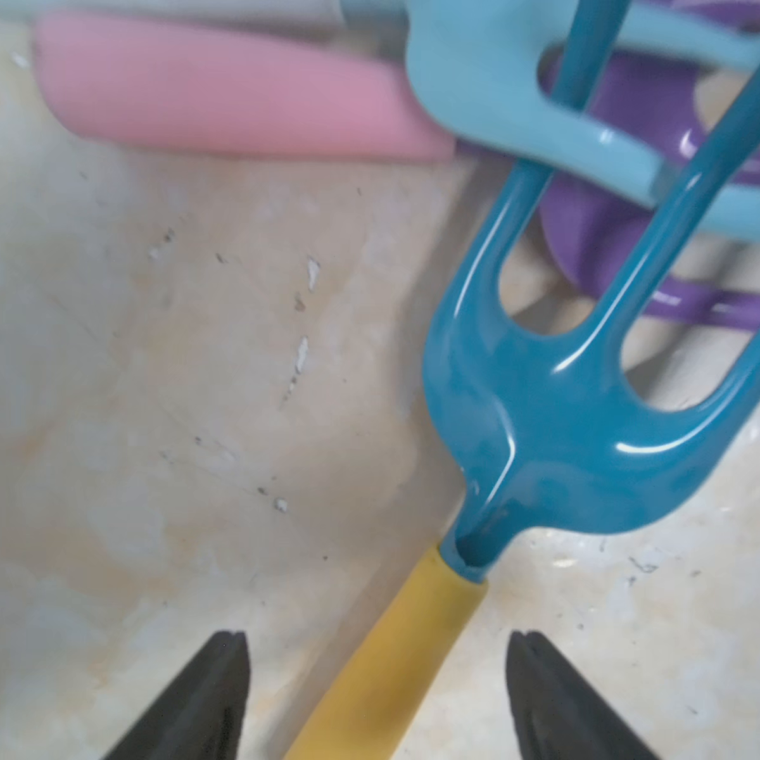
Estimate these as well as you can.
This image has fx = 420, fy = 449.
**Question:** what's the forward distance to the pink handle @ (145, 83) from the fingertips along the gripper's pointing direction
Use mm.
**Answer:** Roughly 49 mm.

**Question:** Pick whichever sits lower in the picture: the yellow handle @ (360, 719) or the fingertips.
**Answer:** The yellow handle @ (360, 719).

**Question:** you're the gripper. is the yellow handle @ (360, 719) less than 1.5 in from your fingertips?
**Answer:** Yep.

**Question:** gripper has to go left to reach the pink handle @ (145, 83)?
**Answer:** Yep.

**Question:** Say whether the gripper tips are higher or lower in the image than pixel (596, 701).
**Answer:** Higher.

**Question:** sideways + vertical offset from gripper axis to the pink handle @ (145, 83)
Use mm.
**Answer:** Left by 48 mm, then up by 104 mm.

